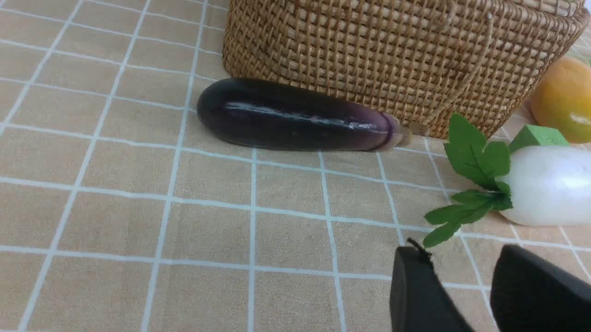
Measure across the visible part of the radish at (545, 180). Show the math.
True size: about 5.5 cm
Endpoints: (545, 145), (545, 226)
Size in pixels = 226 - 145 = 81 px
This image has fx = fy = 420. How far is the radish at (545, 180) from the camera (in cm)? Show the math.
Distance from the camera = focal length * true size / size in pixels = 420 * 5.5 / 81 = 28.5 cm
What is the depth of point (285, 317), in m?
0.207
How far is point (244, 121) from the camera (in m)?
0.259
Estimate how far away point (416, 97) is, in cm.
31.6
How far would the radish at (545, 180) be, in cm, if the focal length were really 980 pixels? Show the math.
Distance from the camera = focal length * true size / size in pixels = 980 * 5.5 / 81 = 66.5 cm
